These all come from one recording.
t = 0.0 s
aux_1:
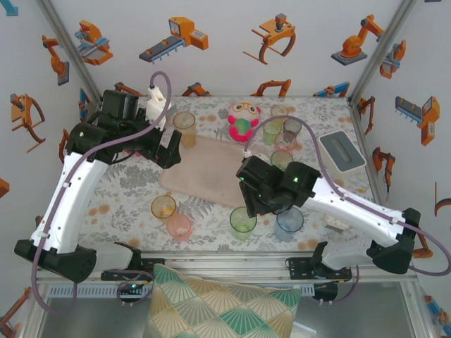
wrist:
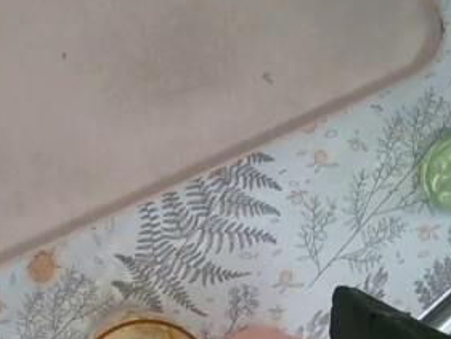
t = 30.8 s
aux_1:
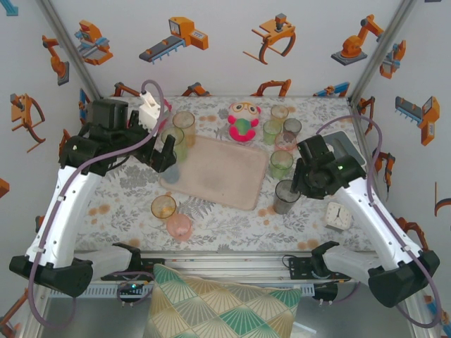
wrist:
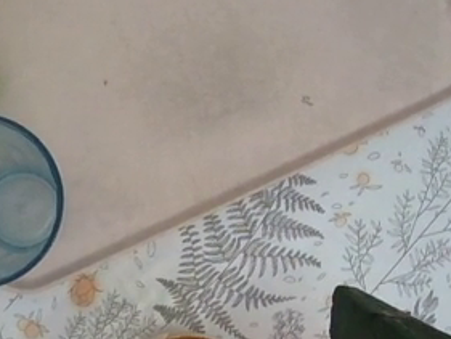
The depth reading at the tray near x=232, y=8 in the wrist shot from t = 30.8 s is 46 cm.
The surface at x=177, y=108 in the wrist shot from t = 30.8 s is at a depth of 44 cm.
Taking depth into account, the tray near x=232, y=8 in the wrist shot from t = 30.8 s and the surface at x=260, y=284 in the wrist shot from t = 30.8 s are 19 cm apart.
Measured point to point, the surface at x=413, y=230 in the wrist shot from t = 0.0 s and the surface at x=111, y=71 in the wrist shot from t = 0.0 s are 25 cm apart.
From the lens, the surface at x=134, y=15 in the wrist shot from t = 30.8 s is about 45 cm away.
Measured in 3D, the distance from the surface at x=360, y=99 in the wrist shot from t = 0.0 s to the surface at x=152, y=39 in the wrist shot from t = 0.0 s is 15 cm.
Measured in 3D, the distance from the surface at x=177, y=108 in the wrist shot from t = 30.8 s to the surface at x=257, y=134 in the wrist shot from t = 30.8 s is 6 cm.
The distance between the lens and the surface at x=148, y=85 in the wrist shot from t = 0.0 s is 43 cm.
